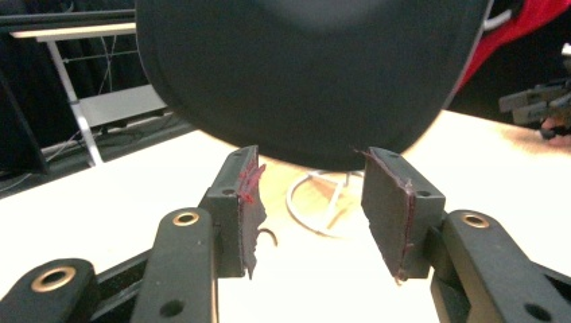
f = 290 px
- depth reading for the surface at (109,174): 43.7 centimeters.
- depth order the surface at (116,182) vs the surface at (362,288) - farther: The surface at (116,182).
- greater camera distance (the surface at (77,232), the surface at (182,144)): The surface at (182,144).
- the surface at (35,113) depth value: 166.3 centimeters.
